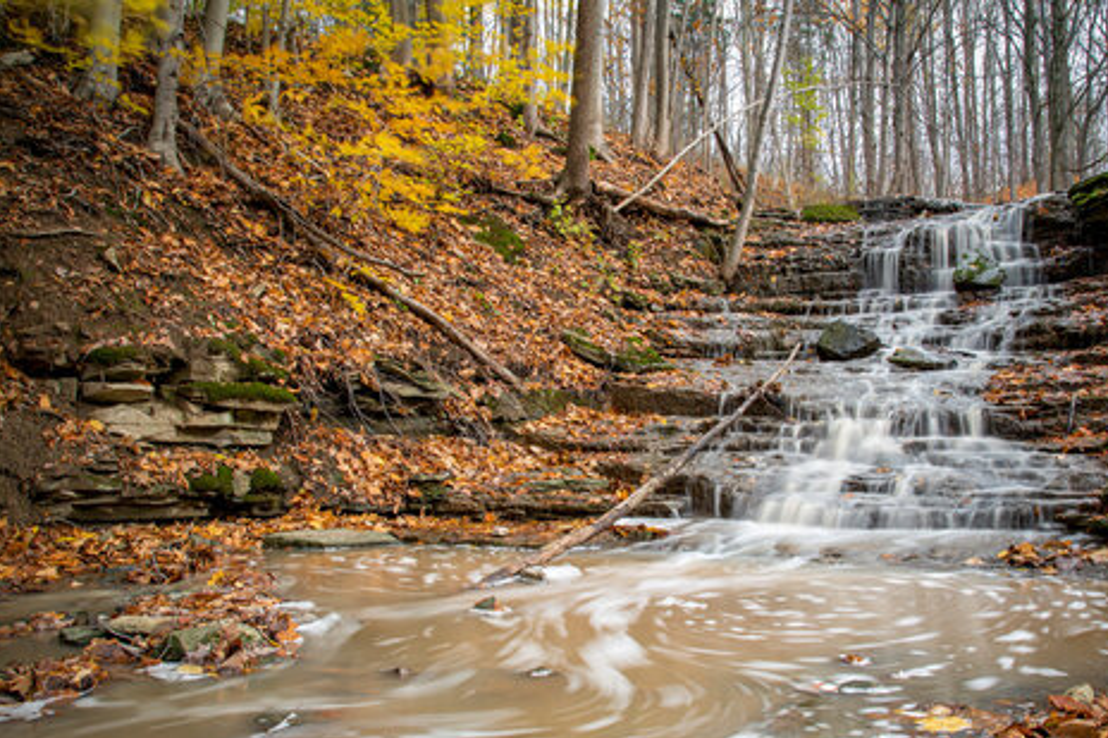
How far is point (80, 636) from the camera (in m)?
3.47
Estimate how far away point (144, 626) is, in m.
3.55
